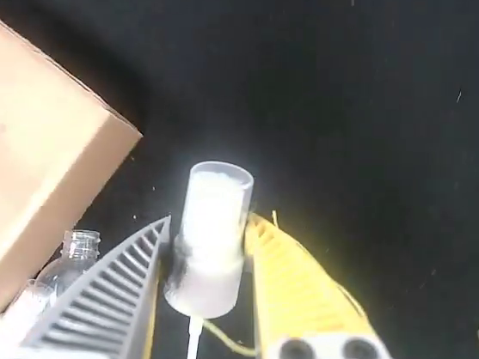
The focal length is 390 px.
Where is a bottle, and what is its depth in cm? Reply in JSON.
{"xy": [58, 275], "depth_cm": 21.1}
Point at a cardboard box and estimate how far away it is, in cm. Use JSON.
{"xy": [43, 143], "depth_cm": 26.4}
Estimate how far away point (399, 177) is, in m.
0.228
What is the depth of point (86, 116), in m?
0.263
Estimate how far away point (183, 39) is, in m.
0.259
